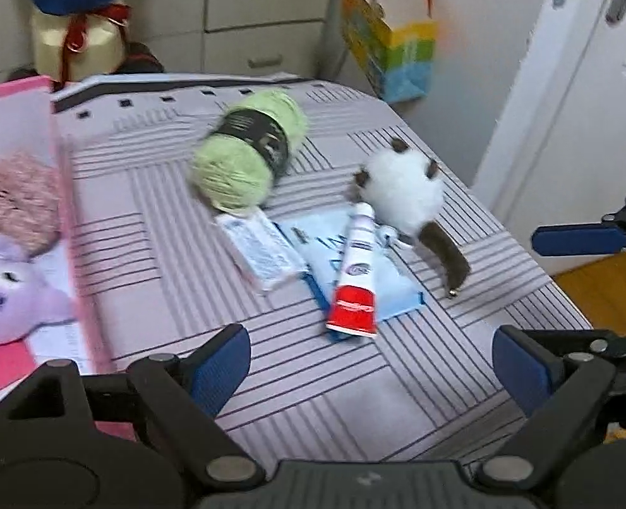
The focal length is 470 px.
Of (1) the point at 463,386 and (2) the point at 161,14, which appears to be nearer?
(1) the point at 463,386

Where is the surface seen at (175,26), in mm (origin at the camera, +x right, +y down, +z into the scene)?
(-339, -528, 991)

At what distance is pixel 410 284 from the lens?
360mm

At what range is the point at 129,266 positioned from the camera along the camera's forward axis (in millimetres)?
359

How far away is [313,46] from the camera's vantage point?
1.233m

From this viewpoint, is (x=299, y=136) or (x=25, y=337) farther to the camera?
(x=299, y=136)

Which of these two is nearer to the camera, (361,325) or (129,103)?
(361,325)

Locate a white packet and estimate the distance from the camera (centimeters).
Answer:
(261, 253), 36.3 centimeters

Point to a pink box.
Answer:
[74, 237]

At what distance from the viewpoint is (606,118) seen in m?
0.855

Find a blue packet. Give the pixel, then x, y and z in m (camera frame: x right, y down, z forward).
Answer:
(393, 288), at (0.061, 0.026, 0.354)

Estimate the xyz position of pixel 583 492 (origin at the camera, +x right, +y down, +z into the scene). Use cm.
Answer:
(3.4, 3.2, 4.9)

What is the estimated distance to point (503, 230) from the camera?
46.0 centimetres

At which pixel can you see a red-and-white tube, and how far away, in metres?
[355, 275], 0.343 metres

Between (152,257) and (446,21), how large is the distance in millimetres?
731

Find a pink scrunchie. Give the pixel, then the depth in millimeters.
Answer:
[21, 199], 330 millimeters

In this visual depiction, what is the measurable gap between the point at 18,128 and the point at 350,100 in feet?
1.344

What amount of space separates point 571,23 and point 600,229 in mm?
616

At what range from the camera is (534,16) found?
621 millimetres

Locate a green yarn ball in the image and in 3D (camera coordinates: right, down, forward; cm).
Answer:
(248, 148), at (-5.2, -8.3, 36.8)

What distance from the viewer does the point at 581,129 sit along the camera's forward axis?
85.0 cm

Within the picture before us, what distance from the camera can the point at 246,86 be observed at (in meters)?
0.606

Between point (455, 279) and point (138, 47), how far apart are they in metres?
0.862
